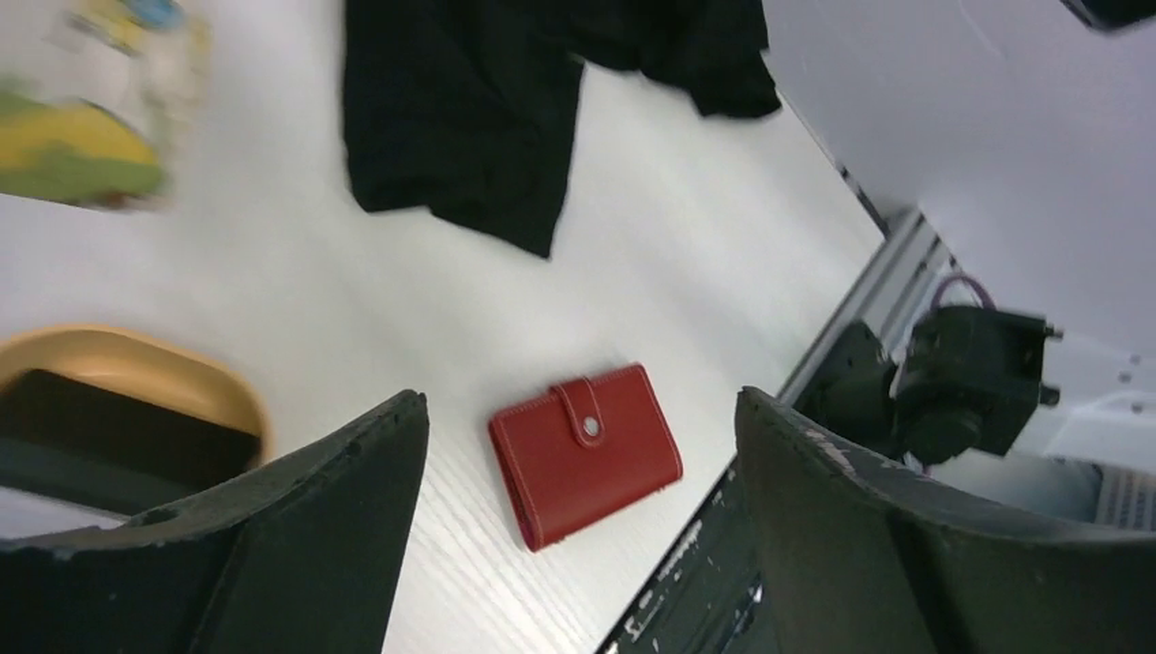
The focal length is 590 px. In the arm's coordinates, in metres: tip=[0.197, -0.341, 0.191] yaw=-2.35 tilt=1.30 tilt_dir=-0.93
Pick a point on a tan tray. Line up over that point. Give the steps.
Tan tray: at (122, 361)
Going straight down, the gripper lands at: (415, 484)
Gap right in the picture ≈ -0.128 m
Gap up in the picture ≈ 0.040 m
Picture right, in the arm's axes = (cos(yaw), sin(yaw)) = (cos(-2.35), sin(-2.35)) = (-0.703, -0.711)
Picture up, in the arm's axes = (-sin(yaw), cos(yaw)) = (0.711, -0.703)
Move = gap right × picture right + gap up × picture up = -0.128 × (-0.703, -0.711) + 0.040 × (0.711, -0.703) = (0.118, 0.063) m
Goal = tip + move = (0.197, -0.341) + (0.118, 0.063) = (0.315, -0.278) m
Length of the move = √(0.118² + 0.063²) = 0.134 m
Lined up to begin with (within 0.02 m)? 0.134 ≥ 0.02, so no
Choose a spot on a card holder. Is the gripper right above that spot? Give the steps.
Card holder: at (584, 442)
Going straight down, the gripper lands at: (415, 484)
Gap right in the picture ≈ 0.084 m
Gap up in the picture ≈ 0.024 m
Picture right, in the arm's axes = (cos(yaw), sin(yaw)) = (cos(-2.35), sin(-2.35)) = (-0.703, -0.711)
Picture up, in the arm's axes = (-sin(yaw), cos(yaw)) = (0.711, -0.703)
Move = gap right × picture right + gap up × picture up = 0.084 × (-0.703, -0.711) + 0.024 × (0.711, -0.703) = (-0.042, -0.077) m
Goal = tip + move = (0.197, -0.341) + (-0.042, -0.077) = (0.155, -0.418) m
Length of the move = √((-0.042)² + (-0.077)²) = 0.088 m
Lined up (within 0.02 m)? 0.088 ≥ 0.02, so no
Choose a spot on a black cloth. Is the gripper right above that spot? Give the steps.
Black cloth: at (464, 67)
Going straight down, the gripper lands at: (415, 484)
Gap right in the picture ≈ -0.004 m
Gap up in the picture ≈ 0.233 m
Picture right, in the arm's axes = (cos(yaw), sin(yaw)) = (cos(-2.35), sin(-2.35)) = (-0.703, -0.711)
Picture up, in the arm's axes = (-sin(yaw), cos(yaw)) = (0.711, -0.703)
Move = gap right × picture right + gap up × picture up = -0.004 × (-0.703, -0.711) + 0.233 × (0.711, -0.703) = (0.168, -0.161) m
Goal = tip + move = (0.197, -0.341) + (0.168, -0.161) = (0.365, -0.502) m
Length of the move = √(0.168² + (-0.161)²) = 0.233 m
Lined up (within 0.02 m)? 0.233 ≥ 0.02, so no
